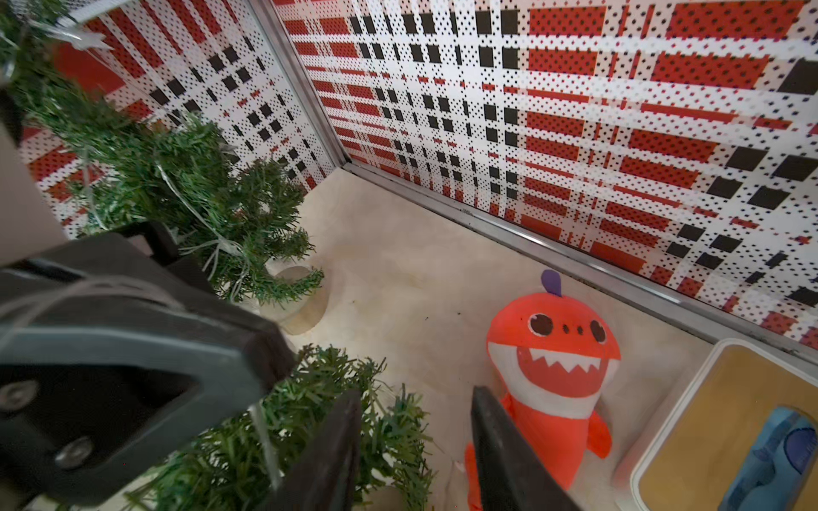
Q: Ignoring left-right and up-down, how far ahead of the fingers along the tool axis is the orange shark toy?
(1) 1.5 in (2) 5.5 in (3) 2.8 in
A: (2)
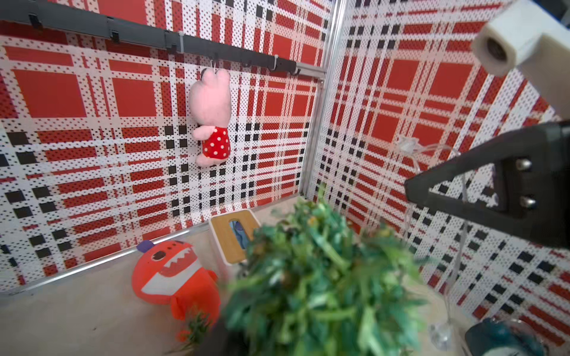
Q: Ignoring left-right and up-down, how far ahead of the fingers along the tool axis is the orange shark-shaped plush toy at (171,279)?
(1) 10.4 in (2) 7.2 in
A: (2)
